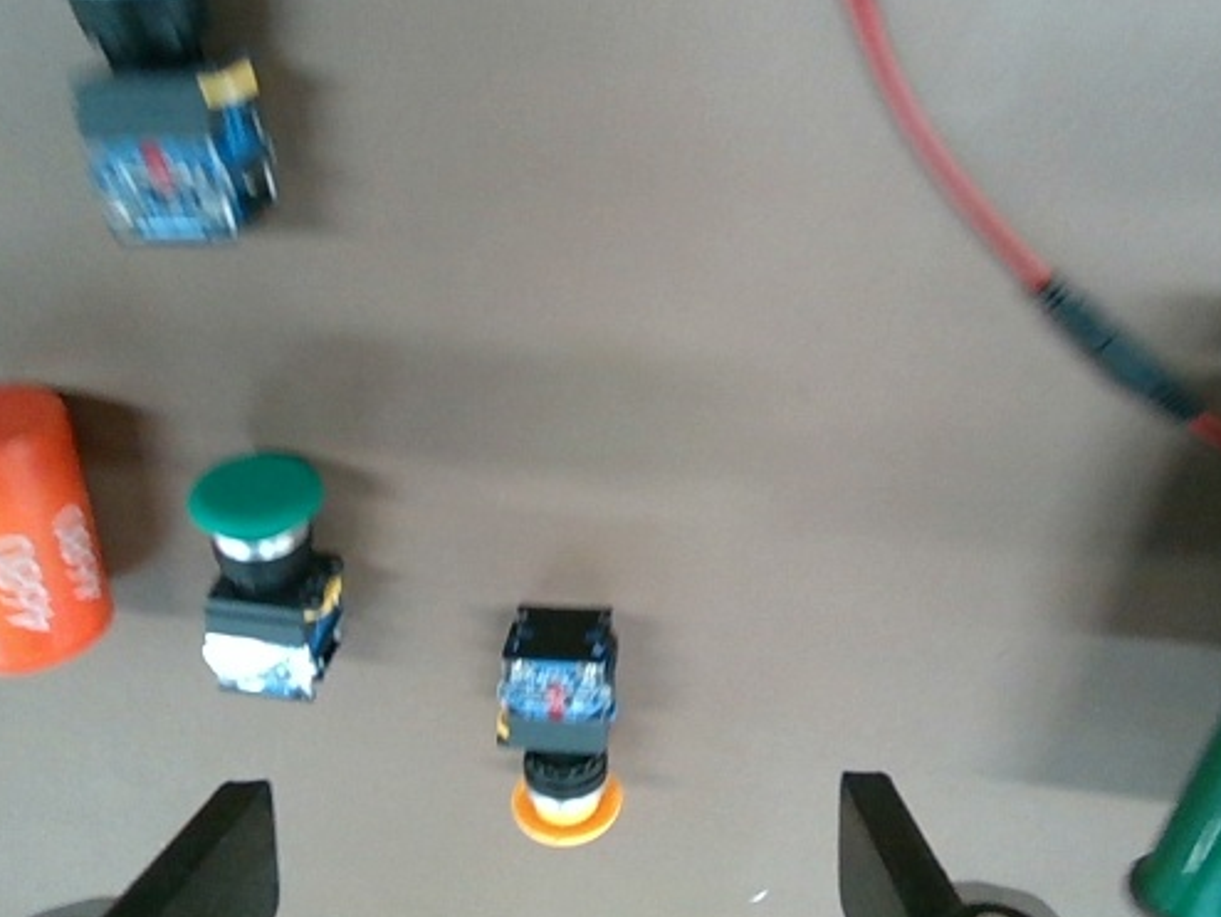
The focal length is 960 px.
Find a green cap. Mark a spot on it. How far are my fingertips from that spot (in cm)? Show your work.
Where the fingertips would meet: at (563, 797), depth: about 16.4 cm
Green cap: at (255, 498), depth: about 28.6 cm
Ahead = object depth - fingertip depth = 28.6 - 16.4 = 12.2 cm
Right of the fingertips: about -9.9 cm
Down from the fingertips: about -4.4 cm
Straight-line distance = sqrt(ahead^2 + right^2 + down^2) = sqrt(12.2^2 + (-9.9)^2 + (-4.4)^2) = 16.3 cm
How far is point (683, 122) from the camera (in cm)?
24.2
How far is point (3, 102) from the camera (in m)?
0.255
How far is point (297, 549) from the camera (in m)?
0.293
